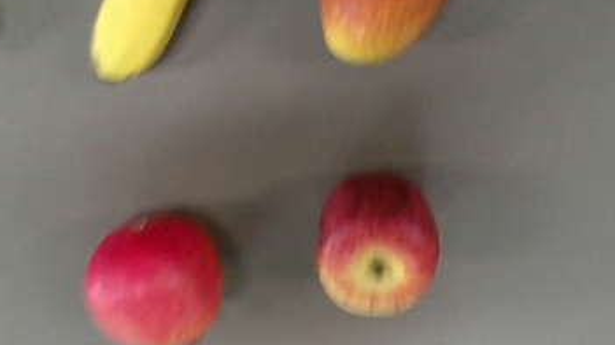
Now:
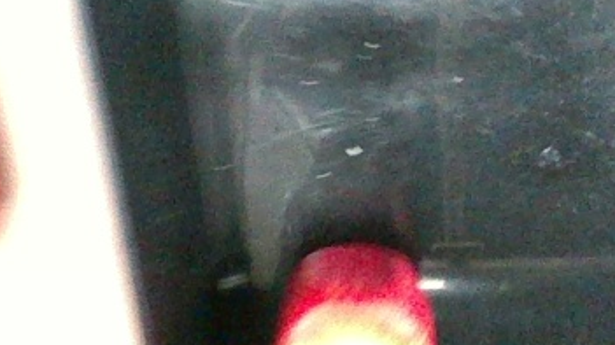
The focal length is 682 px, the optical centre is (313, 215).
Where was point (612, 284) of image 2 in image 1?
out of view
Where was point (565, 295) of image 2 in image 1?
out of view
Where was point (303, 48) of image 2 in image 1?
out of view
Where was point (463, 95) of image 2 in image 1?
out of view
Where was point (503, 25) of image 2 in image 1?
out of view
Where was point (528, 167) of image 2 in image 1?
out of view
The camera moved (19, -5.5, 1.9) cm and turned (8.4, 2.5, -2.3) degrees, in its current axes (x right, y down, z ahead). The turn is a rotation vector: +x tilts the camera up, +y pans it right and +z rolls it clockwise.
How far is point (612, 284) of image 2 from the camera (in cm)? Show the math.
Same point in image 1: out of view, so can't triangulate
Depth ≈ 32.9 cm
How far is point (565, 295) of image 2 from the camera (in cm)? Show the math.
Same point in image 1: out of view, so can't triangulate
Depth ≈ 33.2 cm
